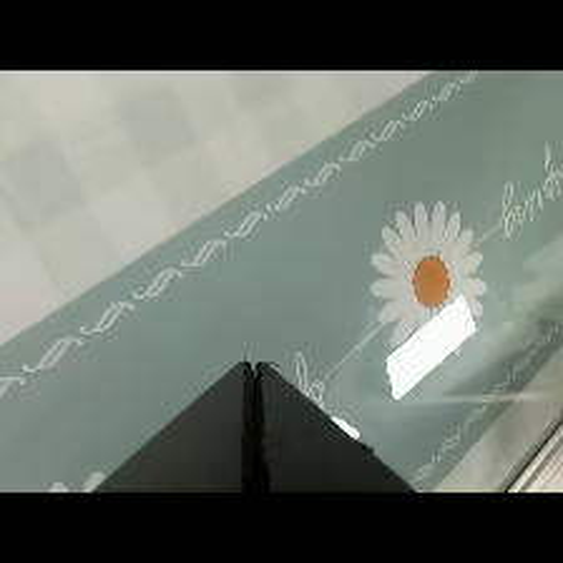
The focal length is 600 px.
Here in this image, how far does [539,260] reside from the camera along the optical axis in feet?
1.721

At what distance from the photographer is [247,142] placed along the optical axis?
1.230ft

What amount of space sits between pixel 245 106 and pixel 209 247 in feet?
0.299

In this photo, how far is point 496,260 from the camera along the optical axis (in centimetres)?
49.6

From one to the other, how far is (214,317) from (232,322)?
0.50 inches

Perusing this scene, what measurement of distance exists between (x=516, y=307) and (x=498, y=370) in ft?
0.185

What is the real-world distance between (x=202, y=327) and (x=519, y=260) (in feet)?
0.979

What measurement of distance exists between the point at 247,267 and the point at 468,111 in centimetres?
23.8

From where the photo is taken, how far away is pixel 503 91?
0.500 meters

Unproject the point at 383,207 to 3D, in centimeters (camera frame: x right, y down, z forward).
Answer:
(8.7, -6.0, 43.3)

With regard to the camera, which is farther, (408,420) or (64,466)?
(408,420)

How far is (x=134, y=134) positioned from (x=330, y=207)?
0.141m

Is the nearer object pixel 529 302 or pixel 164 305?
pixel 164 305

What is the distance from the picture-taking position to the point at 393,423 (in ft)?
1.439

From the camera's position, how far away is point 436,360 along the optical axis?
461 millimetres

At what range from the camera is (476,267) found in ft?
1.586

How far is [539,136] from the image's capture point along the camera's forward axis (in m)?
0.524

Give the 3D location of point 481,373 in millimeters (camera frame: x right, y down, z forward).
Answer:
(177, 66, 487)

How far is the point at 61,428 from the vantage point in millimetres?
319

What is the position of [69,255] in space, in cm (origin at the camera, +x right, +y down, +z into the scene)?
(-10.2, -1.9, 32.0)
